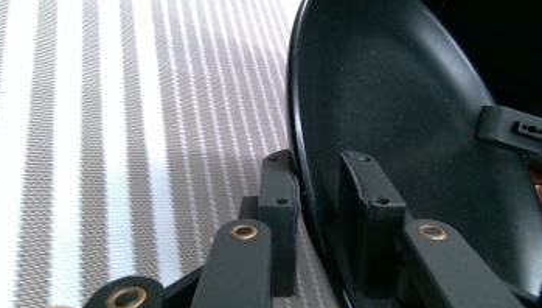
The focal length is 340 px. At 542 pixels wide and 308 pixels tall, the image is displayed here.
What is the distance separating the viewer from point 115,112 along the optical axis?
0.20 metres

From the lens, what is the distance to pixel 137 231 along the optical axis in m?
0.17

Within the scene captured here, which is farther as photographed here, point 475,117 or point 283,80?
point 283,80

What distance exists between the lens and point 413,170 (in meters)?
0.18

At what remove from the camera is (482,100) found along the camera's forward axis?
21.7 cm

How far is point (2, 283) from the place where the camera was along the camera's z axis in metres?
0.14

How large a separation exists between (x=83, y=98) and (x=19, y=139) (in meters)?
0.04

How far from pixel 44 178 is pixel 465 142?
0.773 feet

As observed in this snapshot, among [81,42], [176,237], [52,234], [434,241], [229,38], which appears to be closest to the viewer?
[434,241]

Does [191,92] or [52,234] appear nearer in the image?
[52,234]

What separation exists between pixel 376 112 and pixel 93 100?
0.519ft

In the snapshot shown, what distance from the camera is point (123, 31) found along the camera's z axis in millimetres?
232

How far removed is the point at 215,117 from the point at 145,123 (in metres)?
0.05

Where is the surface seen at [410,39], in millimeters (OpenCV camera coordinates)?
(87, -71, 207)

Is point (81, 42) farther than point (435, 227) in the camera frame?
Yes

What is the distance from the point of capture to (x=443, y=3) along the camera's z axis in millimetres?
1436

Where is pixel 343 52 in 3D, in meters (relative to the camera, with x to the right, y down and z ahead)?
(0.038, -0.052, 0.172)

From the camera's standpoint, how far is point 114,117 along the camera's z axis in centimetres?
19.8

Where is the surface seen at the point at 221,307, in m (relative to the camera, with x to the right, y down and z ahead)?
(-0.007, 0.023, 0.051)

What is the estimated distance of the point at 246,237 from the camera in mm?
68

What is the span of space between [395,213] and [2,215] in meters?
0.16

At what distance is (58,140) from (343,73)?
0.15 m

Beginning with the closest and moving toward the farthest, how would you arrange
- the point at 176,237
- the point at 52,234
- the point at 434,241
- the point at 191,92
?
the point at 434,241 < the point at 52,234 < the point at 176,237 < the point at 191,92
